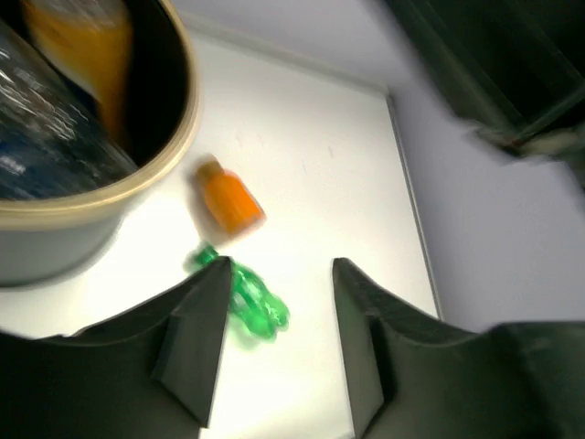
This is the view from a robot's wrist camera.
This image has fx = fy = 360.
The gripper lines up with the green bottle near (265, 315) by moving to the left.
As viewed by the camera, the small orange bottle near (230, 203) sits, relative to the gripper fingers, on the left.
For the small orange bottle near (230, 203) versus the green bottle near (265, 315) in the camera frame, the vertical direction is up.
